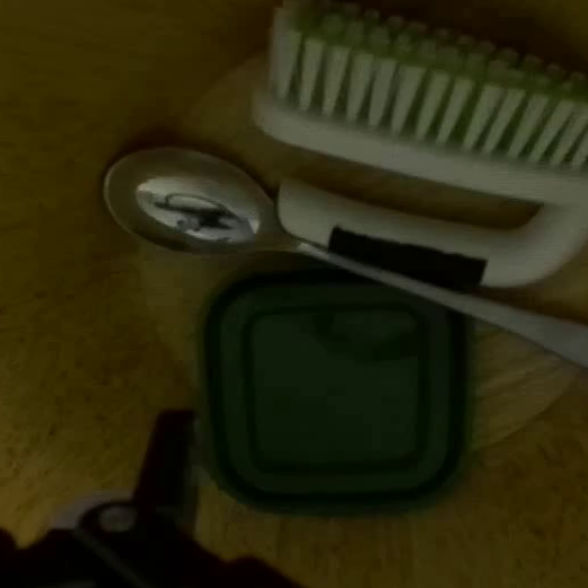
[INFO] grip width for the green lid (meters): 0.090
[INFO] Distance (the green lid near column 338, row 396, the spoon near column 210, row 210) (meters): 0.075
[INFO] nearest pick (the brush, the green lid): brush
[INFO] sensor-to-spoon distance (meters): 0.257
